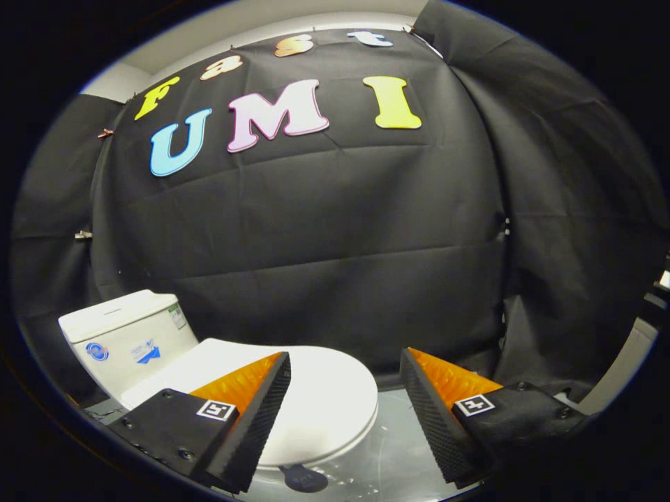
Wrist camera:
Input: Roughly how far is the surface at <269, 197> from the surface at <428, 350> in the actual scene in millimeters? Leave out the unit.
Output: 822
Input: the depth at the surface at <419, 179> in millimeters? Leave out the unit.
Output: 621
Input: Camera-to-surface at <467, 230> range in millimeters? Leave out the unit.
Output: 630
